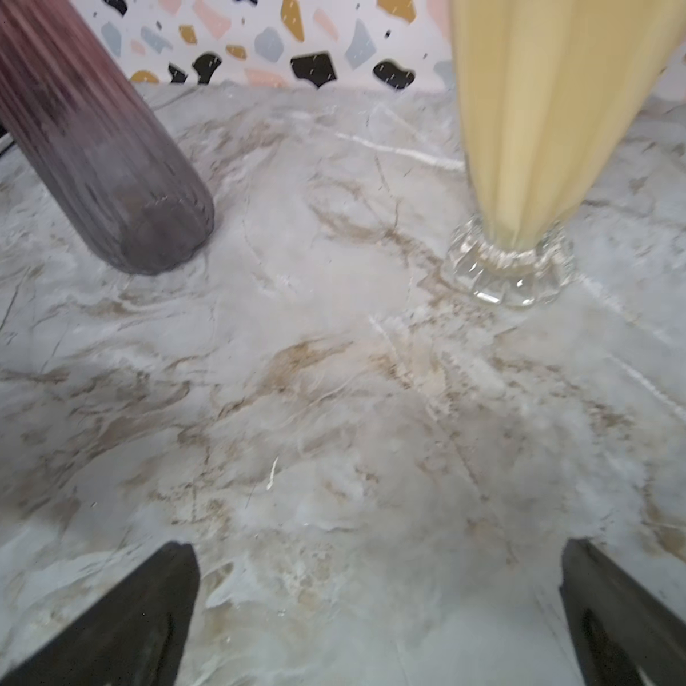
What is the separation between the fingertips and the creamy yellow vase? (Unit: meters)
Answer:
0.172
